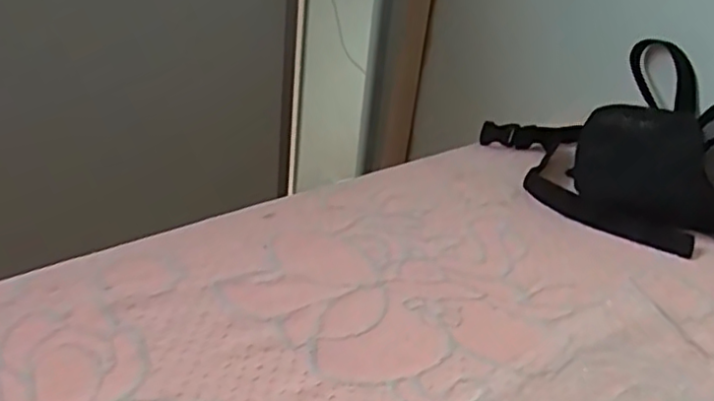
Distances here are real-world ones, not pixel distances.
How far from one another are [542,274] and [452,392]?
165mm

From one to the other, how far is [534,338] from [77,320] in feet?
1.035

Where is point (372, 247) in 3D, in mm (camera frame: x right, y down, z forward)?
(13, 39, 546)

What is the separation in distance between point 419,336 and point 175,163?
868 mm

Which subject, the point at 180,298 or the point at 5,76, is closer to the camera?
the point at 180,298

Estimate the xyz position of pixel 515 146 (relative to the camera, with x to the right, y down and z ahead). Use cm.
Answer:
(17.8, -6.1, 73.8)

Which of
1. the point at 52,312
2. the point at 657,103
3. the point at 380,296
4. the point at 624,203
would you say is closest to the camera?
the point at 52,312

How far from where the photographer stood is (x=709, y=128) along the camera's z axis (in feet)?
2.463

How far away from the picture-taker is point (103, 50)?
1.006 m

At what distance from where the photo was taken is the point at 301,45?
1366 mm

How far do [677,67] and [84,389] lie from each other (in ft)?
2.410

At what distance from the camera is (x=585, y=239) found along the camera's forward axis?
59.1 cm

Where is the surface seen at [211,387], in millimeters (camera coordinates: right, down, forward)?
(-90, 115, 405)

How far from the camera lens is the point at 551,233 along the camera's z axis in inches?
23.55

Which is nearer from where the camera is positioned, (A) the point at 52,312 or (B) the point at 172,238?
(A) the point at 52,312

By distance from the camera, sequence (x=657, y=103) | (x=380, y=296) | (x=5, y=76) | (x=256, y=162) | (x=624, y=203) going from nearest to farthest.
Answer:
(x=380, y=296), (x=624, y=203), (x=657, y=103), (x=5, y=76), (x=256, y=162)

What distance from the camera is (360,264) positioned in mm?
525

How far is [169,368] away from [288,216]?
194mm

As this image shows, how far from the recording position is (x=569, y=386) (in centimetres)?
43.0

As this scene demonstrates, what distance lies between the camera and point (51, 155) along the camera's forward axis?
107.3 cm

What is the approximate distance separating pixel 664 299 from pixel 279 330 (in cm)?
30.8

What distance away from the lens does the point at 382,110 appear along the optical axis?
1345 millimetres

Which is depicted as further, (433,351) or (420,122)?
(420,122)
